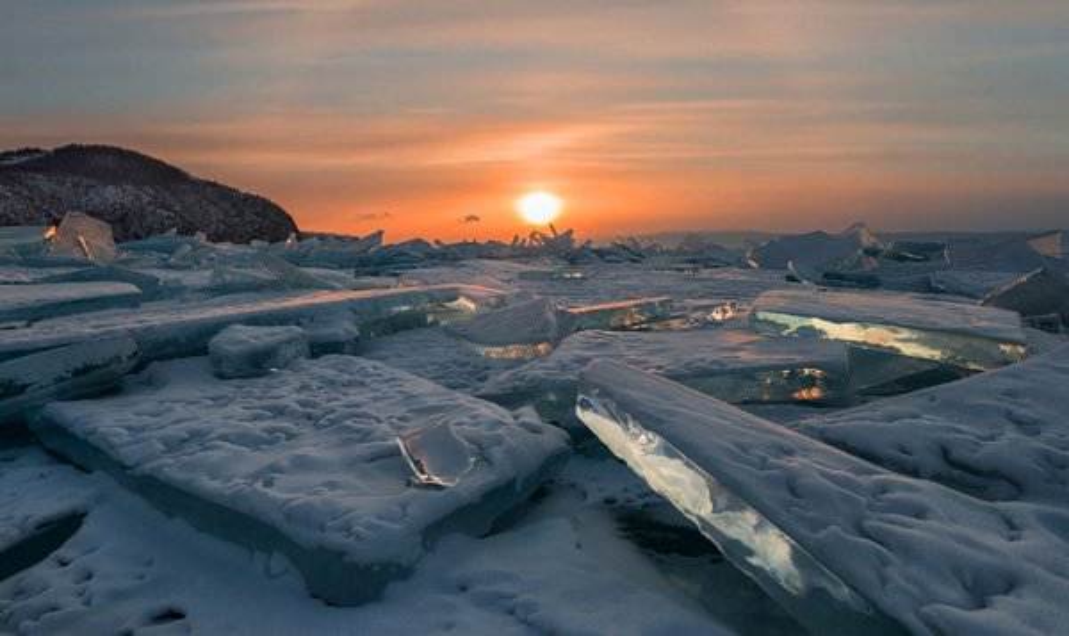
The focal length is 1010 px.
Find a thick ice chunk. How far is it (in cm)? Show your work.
Position in the image: (307, 464)
Endpoints: (34, 426), (537, 485)
Span in pixels = sqrt((537 - 34)^2 + (485 - 426)^2) = 506 px
Actual span: about 140.0 cm
Distance = focal length * actual span / span in pixels = 1010 * 140.0 / 506 = 279.4 cm
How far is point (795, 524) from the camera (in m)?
2.097
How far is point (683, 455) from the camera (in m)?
2.336
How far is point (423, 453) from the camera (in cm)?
272.5
